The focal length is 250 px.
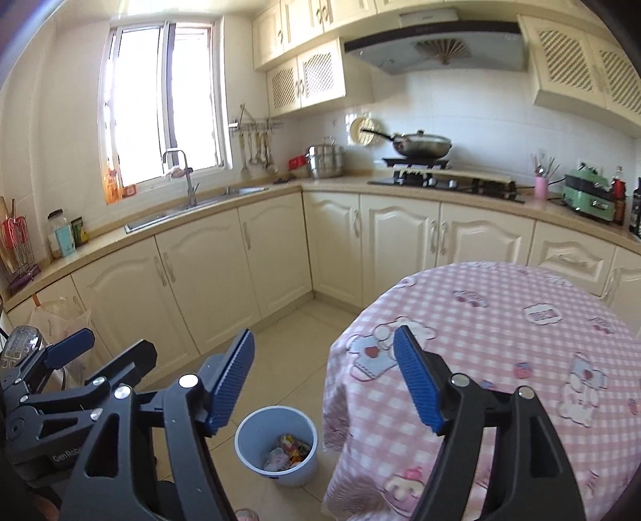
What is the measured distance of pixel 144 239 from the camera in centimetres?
80.3

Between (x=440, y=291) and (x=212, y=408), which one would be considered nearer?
(x=212, y=408)

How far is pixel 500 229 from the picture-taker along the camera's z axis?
0.742 metres

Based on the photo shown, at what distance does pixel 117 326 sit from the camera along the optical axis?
2.497 feet

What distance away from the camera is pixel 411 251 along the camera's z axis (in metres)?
1.061

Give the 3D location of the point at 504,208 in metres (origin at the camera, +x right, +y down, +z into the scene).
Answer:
(0.658, -0.218, 0.700)

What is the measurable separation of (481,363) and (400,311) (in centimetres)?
14.9

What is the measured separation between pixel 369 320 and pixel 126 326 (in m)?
1.030

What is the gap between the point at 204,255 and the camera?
1.033 metres

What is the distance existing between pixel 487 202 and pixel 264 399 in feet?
3.990

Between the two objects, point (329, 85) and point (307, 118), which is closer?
point (329, 85)

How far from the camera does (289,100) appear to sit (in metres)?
1.478

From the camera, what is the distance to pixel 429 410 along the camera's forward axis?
0.074m

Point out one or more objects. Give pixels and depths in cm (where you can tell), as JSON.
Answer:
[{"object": "plastic bag", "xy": [60, 320]}, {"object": "trash", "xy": [286, 451], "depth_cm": 67.7}, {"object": "wok", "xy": [420, 146], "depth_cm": 102.3}, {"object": "sink", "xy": [188, 208]}, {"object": "pink checked cloth", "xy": [501, 352], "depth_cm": 24.5}]

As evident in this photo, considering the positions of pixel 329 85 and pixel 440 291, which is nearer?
pixel 440 291

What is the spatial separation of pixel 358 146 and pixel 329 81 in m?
0.535

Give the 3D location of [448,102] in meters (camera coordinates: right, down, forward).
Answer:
(0.738, -0.973, 1.073)

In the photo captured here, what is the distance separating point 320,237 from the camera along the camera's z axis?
1431 millimetres
